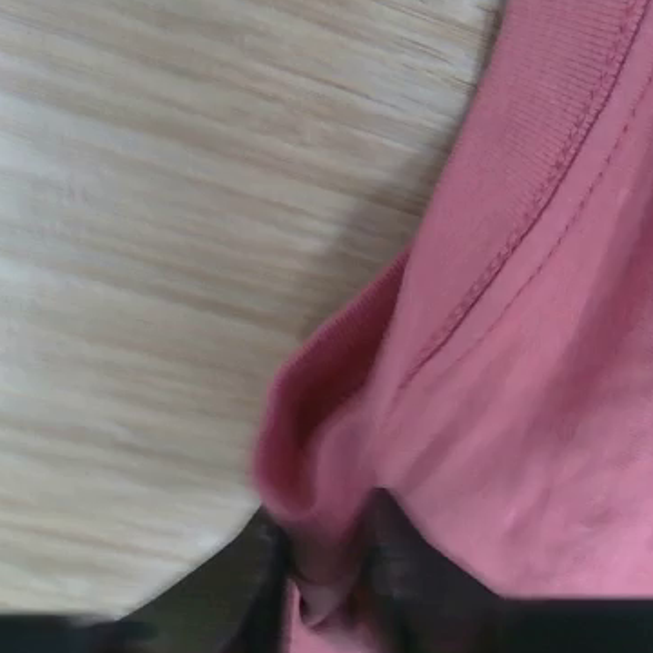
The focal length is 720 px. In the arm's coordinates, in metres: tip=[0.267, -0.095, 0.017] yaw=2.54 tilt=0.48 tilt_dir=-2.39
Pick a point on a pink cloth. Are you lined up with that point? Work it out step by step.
Pink cloth: at (633, 367)
Where the gripper would land: (332, 502)
Gap right in the image ≈ 0.065 m
Gap up in the image ≈ 0.026 m
Image right, in the arm's axes = (cos(yaw), sin(yaw)) = (cos(2.54), sin(2.54)) = (-0.824, 0.566)
Image up, in the arm's axes = (-sin(yaw), cos(yaw)) = (-0.566, -0.824)
Move = gap right * image right + gap up * image up = 0.065 * (-0.824, 0.566) + 0.026 * (-0.566, -0.824) = (-0.068, 0.015) m
Goal = tip + move = (0.267, -0.095) + (-0.068, 0.015) = (0.199, -0.080) m
Distance to move = sqrt((-0.068)^2 + 0.015^2) = 0.070 m
Lined up (within 0.02 m)? 0.070 >= 0.02, so no
